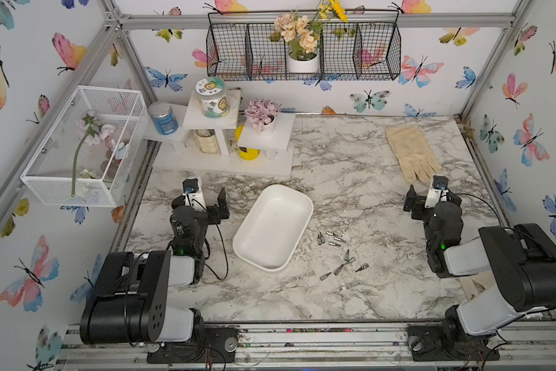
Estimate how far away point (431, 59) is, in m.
1.086
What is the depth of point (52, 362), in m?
0.727
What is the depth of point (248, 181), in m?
1.050
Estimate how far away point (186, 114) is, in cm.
92.6
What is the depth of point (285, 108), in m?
1.268
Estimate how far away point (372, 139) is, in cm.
116.3
